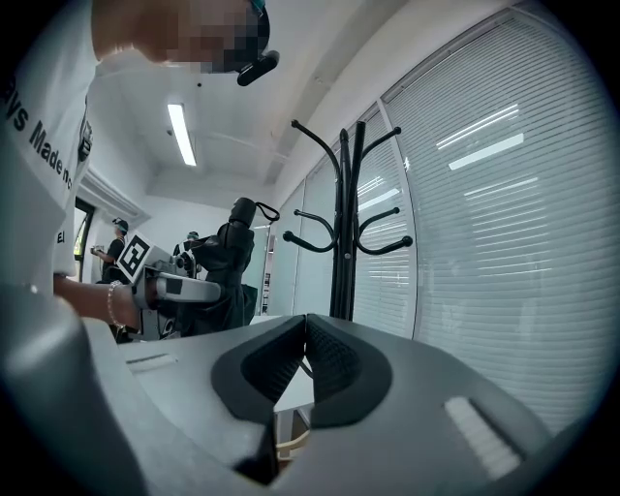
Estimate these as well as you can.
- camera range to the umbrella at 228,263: 0.24 m
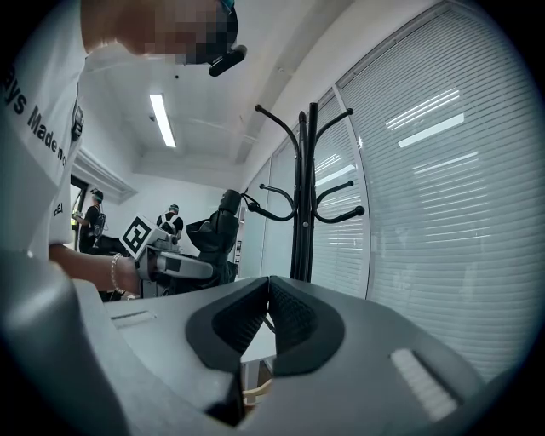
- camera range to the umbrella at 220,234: 0.27 m
